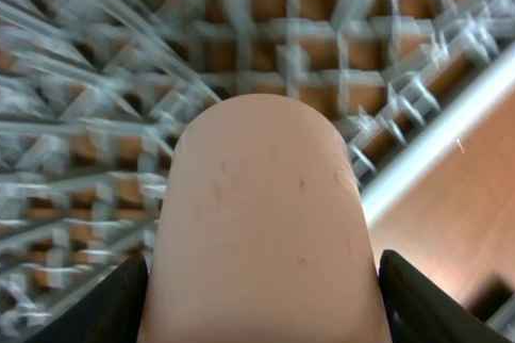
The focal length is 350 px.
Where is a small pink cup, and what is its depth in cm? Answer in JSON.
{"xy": [264, 211], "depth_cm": 8.0}
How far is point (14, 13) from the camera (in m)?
0.269
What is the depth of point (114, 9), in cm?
26.5
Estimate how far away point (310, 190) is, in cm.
8.7
